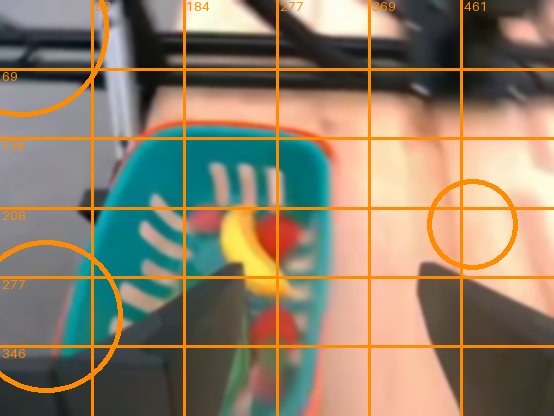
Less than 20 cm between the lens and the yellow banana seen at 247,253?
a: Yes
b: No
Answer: b
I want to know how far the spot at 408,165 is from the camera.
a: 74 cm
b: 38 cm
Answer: b
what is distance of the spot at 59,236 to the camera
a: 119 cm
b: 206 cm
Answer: a
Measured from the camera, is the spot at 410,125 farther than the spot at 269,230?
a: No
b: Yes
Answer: b
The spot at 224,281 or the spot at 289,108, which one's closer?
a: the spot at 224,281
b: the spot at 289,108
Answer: a
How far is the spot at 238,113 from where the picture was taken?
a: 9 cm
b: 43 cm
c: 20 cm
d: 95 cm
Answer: b
